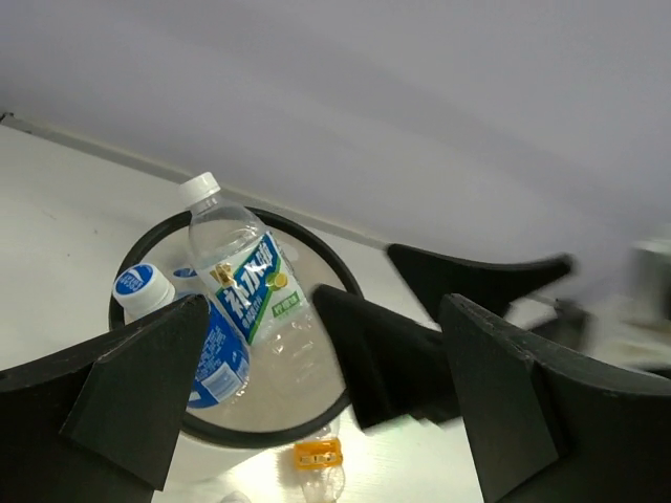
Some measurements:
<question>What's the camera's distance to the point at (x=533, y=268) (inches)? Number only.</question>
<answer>9.9</answer>
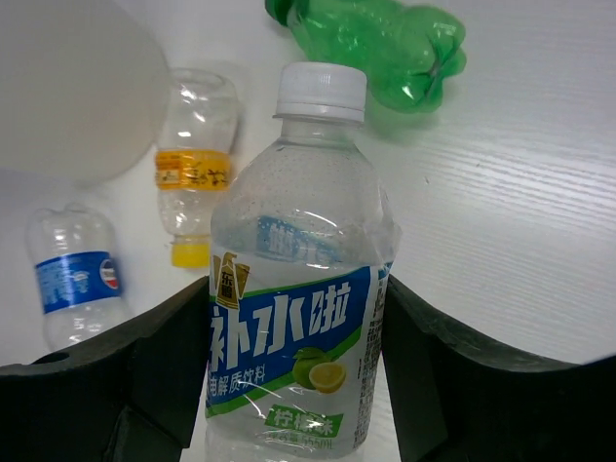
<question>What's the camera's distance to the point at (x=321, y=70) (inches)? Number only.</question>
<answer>4.7</answer>
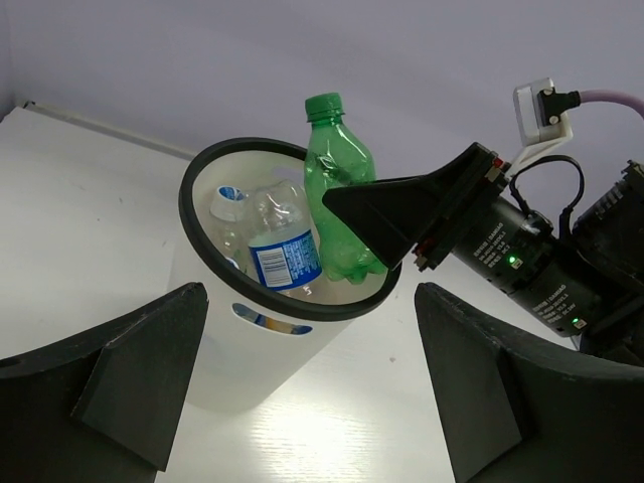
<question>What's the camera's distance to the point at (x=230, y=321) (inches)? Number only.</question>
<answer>11.4</answer>
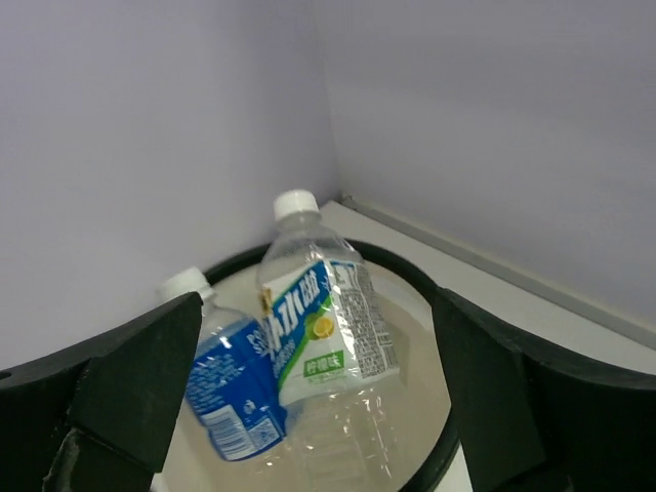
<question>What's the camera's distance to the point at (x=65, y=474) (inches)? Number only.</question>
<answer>2.9</answer>
